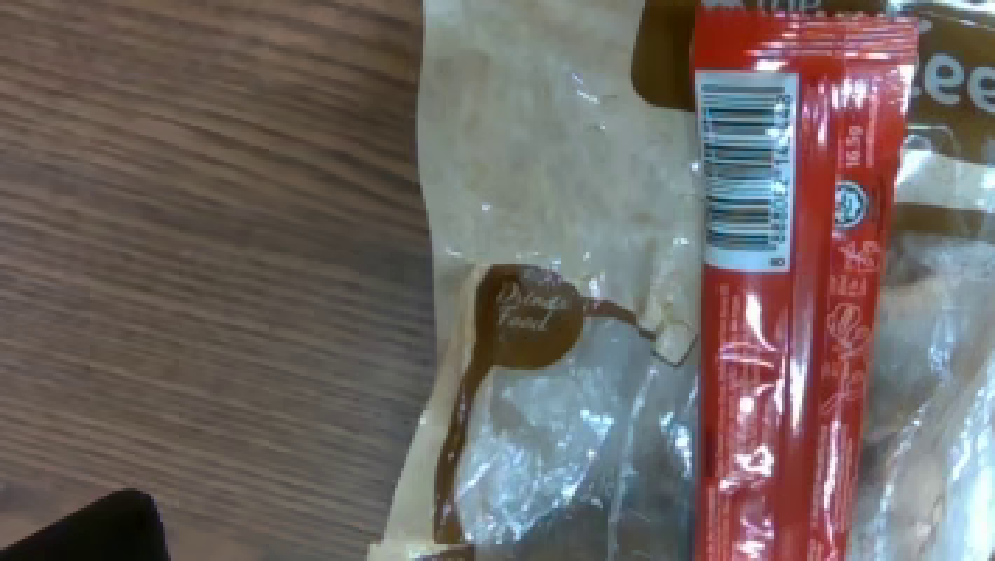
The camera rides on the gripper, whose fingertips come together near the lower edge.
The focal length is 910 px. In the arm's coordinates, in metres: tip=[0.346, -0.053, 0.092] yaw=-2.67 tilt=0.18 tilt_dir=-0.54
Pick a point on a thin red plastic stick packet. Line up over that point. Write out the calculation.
Thin red plastic stick packet: pixel (805, 77)
Spot straight below the gripper: (665, 292)
Error right in the image ≈ 0.022 m
Error up in the image ≈ 0.041 m
Image right, in the arm's axes = (cos(yaw), sin(yaw)) = (cos(-2.67), sin(-2.67)) = (-0.891, -0.454)
Image up, in the arm's axes = (-sin(yaw), cos(yaw)) = (0.454, -0.891)
Move = error right * image right + error up * image up = 0.022 * (-0.891, -0.454) + 0.041 * (0.454, -0.891) = (-0.001, -0.047) m
Goal = tip + move = (0.346, -0.053) + (-0.001, -0.047) = (0.345, -0.100) m
Distance to move = sqrt((-0.001)^2 + (-0.047)^2) = 0.047 m
Lined up before moving (within 0.02 m)? 0.047 >= 0.02, so no
